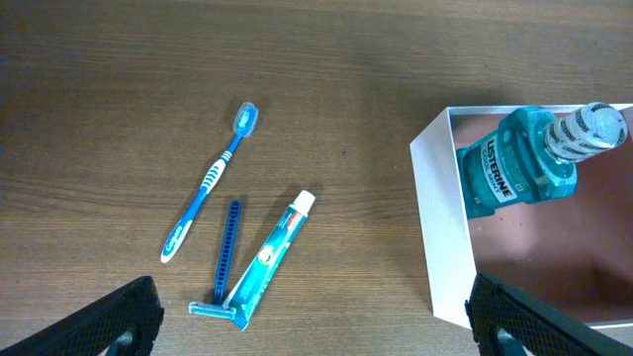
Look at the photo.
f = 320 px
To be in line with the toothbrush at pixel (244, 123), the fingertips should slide 0.08 meters to the left.
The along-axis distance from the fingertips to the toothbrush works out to 0.27 meters.
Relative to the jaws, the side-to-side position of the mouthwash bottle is 0.16 meters to the right.
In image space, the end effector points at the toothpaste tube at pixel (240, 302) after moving down.
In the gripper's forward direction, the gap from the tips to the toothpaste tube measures 0.15 meters.
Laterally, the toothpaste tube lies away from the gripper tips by 0.07 meters to the left.
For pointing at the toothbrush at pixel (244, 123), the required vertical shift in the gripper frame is down.
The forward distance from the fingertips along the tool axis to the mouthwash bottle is 0.16 meters.
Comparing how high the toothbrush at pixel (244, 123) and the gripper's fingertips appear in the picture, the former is higher.
